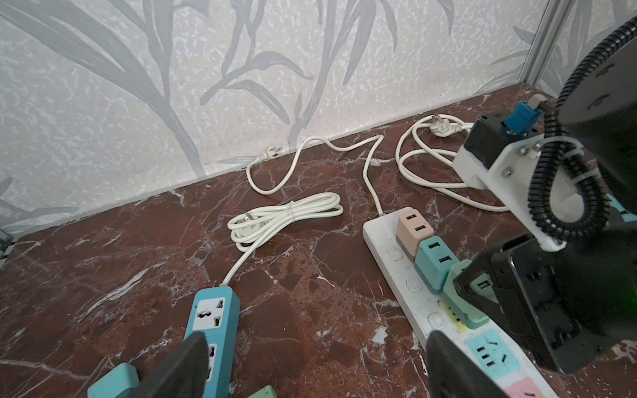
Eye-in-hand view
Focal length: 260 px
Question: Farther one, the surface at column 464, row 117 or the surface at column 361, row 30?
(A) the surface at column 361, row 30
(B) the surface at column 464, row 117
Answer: B

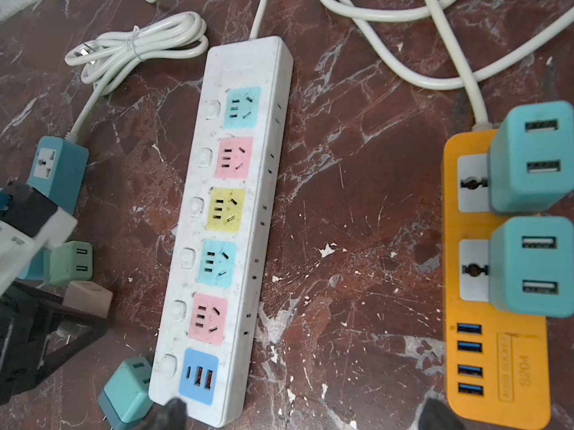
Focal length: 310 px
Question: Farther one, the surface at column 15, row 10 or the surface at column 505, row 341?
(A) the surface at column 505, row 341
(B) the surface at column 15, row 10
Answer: B

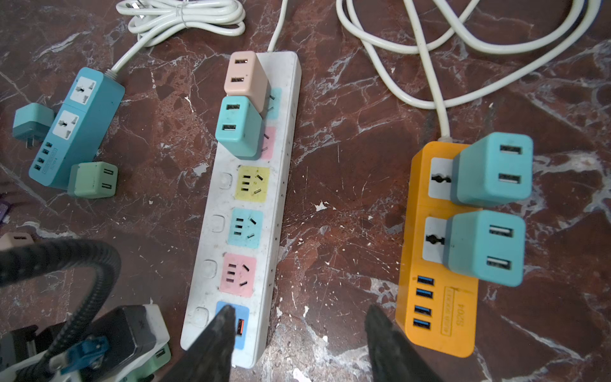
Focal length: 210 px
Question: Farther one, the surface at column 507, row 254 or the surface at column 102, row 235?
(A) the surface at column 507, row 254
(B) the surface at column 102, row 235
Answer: B

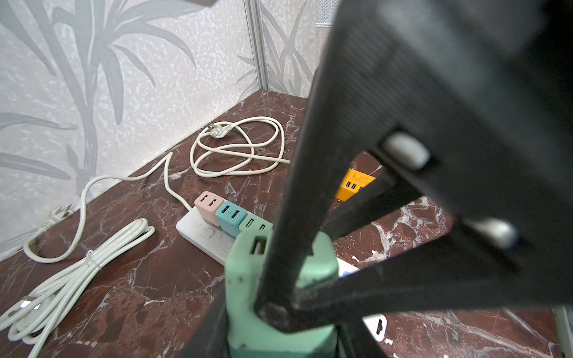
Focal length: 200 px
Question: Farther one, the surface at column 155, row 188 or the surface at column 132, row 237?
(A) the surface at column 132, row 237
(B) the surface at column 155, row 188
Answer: B

